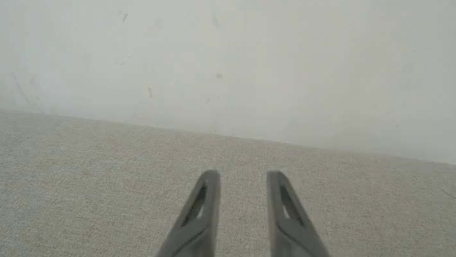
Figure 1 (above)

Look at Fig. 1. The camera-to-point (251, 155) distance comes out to 16.0 inches.
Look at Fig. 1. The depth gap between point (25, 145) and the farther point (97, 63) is 6.9 inches.
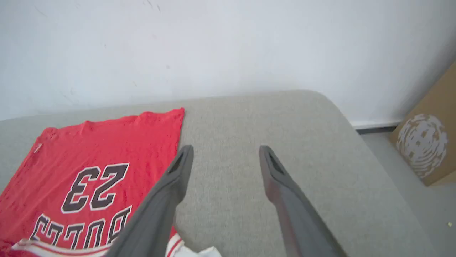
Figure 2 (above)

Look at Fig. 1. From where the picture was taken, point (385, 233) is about 11.8 inches away.
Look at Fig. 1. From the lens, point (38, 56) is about 23.0 inches away.
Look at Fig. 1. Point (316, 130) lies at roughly 22.2 inches from the camera.
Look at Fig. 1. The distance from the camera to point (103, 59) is 22.2 inches.
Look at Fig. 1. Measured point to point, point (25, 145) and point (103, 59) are 8.8 inches apart.
